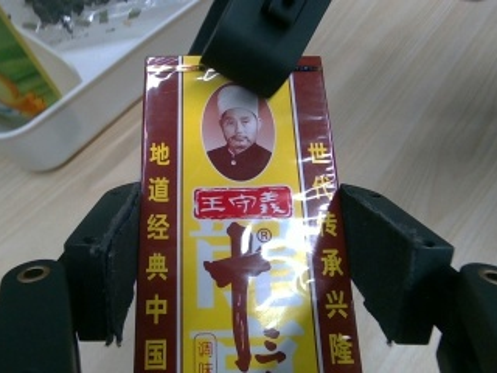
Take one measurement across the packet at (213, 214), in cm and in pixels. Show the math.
True span ~ 5.0 cm
Opposite edges: (142, 214), (339, 214)
Apparent span = 339 - 142 = 197 px
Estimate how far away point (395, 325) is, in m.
0.07
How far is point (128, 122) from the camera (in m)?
0.25
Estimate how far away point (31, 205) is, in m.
0.22
